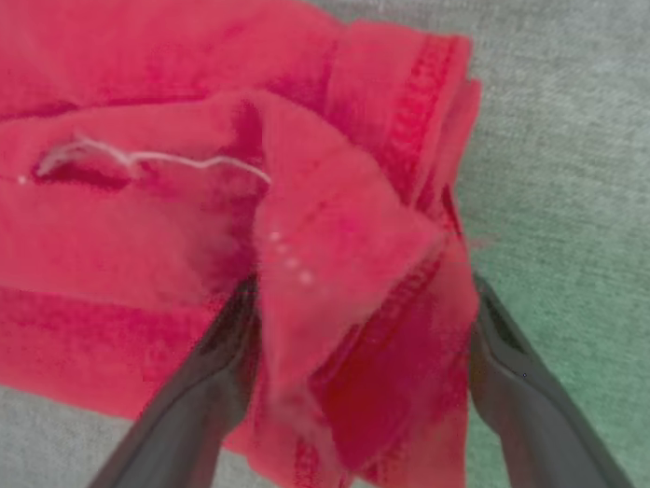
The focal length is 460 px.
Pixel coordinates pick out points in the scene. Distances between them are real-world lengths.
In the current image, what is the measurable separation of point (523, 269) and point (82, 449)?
0.436 feet

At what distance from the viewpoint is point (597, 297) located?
95 millimetres

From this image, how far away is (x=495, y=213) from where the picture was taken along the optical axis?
9.6 cm

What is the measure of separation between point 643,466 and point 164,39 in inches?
5.42

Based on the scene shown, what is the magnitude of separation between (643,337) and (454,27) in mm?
75

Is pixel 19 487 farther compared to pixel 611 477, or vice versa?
pixel 19 487

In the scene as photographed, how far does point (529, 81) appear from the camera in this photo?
0.090m

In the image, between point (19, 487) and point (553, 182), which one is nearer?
point (553, 182)

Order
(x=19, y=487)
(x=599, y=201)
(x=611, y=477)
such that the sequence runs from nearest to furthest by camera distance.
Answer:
(x=611, y=477) → (x=599, y=201) → (x=19, y=487)

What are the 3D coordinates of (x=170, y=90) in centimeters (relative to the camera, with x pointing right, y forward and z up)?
(-3.3, 10.0, 3.3)

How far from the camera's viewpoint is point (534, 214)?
9.4 cm

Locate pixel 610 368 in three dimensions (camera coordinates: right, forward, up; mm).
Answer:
(61, 97, -27)

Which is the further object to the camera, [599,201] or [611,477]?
[599,201]

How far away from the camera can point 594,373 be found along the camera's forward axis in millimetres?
98

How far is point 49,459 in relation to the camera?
14.8 centimetres

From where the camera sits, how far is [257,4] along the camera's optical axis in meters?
0.093

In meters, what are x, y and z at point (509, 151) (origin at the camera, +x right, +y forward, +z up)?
(0.038, 0.093, 0.019)

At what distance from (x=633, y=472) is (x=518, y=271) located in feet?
0.168

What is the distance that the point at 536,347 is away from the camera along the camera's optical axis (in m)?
0.100

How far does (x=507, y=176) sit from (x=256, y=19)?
0.061m

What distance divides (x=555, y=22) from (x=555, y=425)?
2.94 inches

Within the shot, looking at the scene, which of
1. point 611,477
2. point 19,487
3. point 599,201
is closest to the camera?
point 611,477

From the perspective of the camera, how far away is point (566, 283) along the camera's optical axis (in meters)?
0.095
